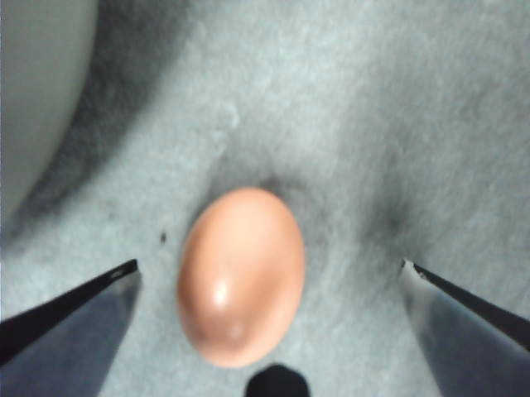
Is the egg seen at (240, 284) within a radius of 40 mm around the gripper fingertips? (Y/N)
Y

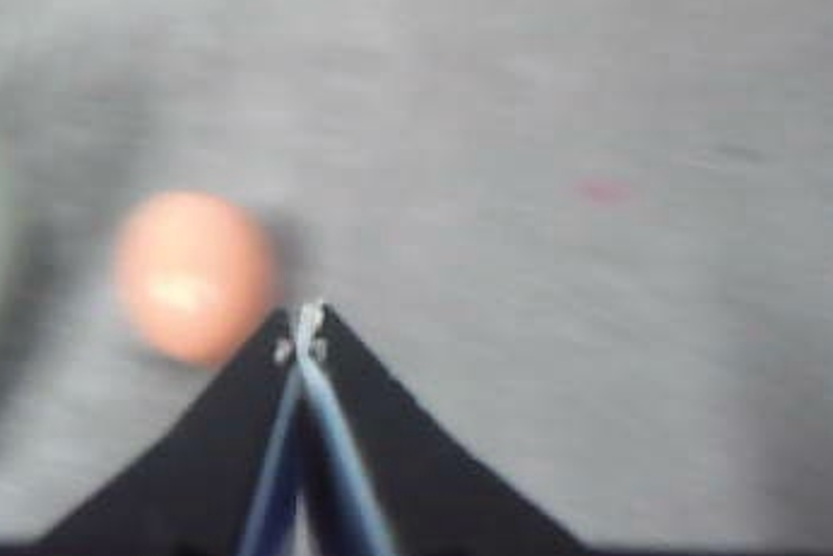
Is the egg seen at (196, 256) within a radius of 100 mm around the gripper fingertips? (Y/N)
N

